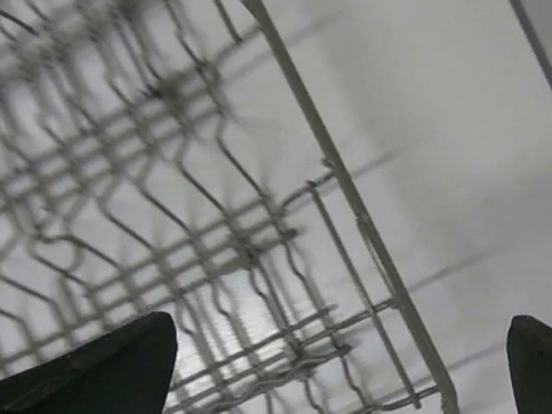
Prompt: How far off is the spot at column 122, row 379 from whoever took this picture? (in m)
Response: 0.122m

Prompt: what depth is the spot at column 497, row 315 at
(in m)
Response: 0.361m

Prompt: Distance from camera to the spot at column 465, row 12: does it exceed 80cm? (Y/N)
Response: N

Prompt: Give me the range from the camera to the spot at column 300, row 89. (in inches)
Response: 16.0in

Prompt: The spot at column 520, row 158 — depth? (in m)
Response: 0.366m

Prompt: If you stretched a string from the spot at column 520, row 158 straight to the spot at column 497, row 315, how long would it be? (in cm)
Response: 10.4cm

